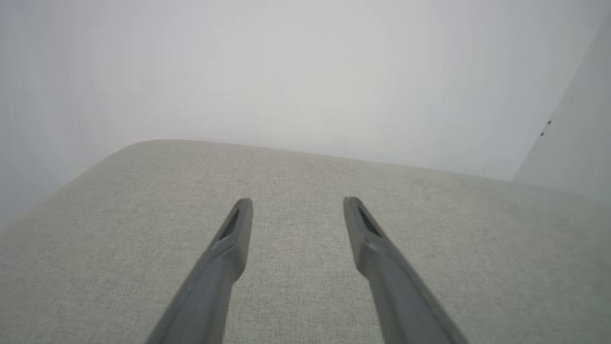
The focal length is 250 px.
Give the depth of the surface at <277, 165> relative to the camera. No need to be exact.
44 cm
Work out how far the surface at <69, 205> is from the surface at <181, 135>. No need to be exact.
38 cm
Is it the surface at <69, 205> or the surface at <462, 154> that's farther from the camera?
The surface at <462, 154>
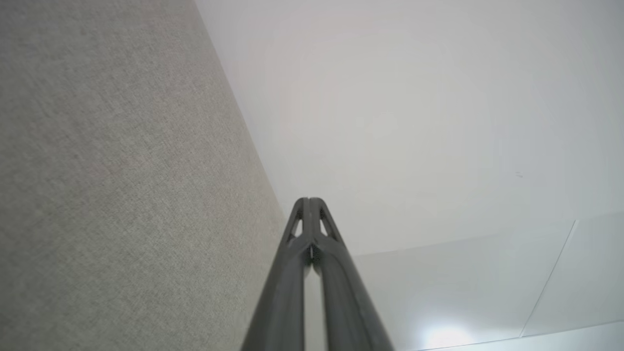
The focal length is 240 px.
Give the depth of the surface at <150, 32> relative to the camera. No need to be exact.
22 cm
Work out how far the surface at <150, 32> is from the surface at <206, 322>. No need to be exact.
27 cm
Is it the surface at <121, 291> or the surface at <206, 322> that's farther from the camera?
The surface at <206, 322>
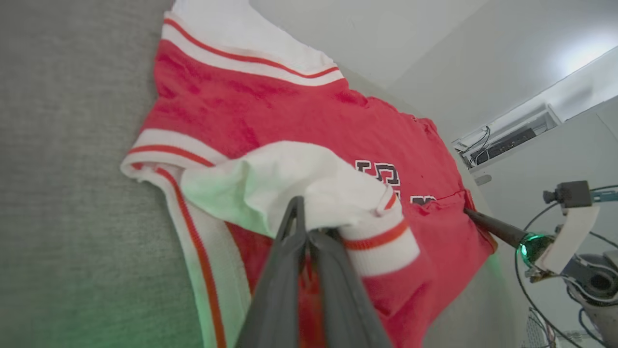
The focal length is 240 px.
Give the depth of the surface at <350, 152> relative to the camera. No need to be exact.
23 cm
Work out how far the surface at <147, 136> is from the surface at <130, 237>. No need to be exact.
5 cm
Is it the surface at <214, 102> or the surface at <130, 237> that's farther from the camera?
The surface at <214, 102>
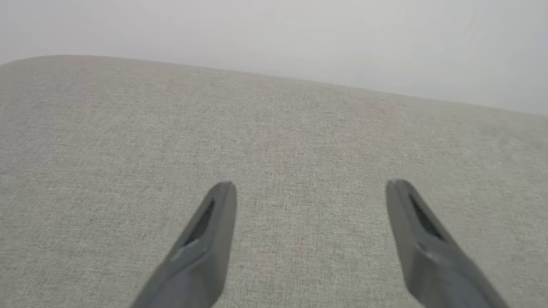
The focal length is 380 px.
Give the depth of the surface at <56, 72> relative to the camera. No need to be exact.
43 cm
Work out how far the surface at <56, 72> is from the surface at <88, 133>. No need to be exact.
15 cm
